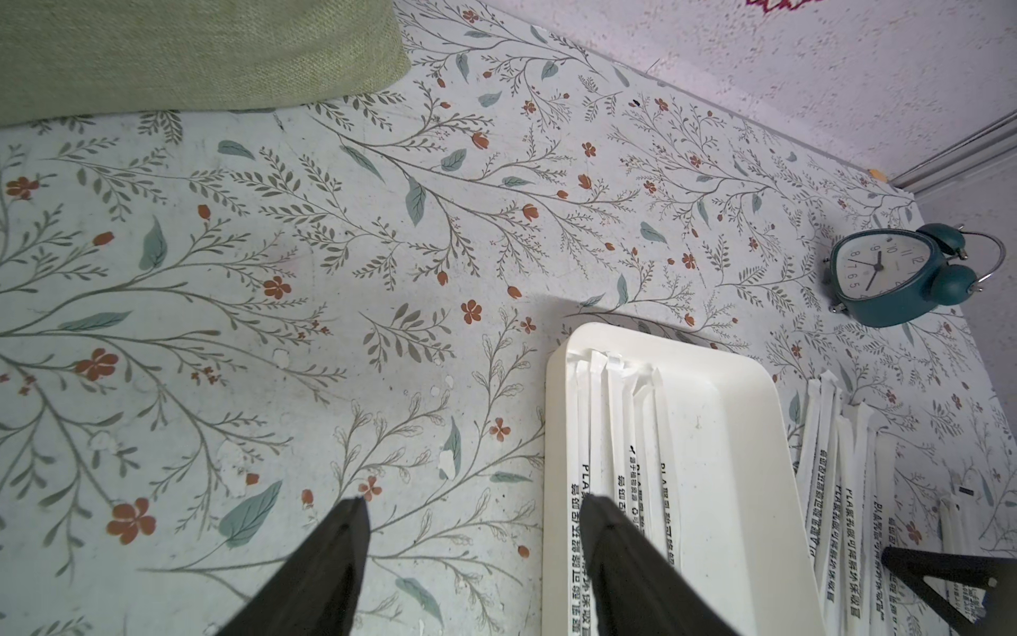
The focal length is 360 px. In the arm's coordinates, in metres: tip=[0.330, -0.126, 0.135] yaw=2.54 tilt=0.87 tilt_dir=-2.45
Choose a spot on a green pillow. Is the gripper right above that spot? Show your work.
Green pillow: pixel (93, 56)
Spot straight below the gripper: (419, 484)
Gap right in the picture ≈ -0.170 m
Gap up in the picture ≈ 0.173 m
Picture right, in the arm's axes = (cos(yaw), sin(yaw)) = (cos(2.54), sin(2.54)) = (-0.824, 0.566)
Picture up, in the arm's axes = (-sin(yaw), cos(yaw)) = (-0.566, -0.824)
Move = gap right × picture right + gap up × picture up = -0.170 × (-0.824, 0.566) + 0.173 × (-0.566, -0.824) = (0.042, -0.239) m
Goal = tip + move = (0.330, -0.126) + (0.042, -0.239) = (0.372, -0.365) m
Length of the move = √(0.042² + (-0.239)²) = 0.243 m
Lined up (within 0.02 m)? 0.243 ≥ 0.02, so no
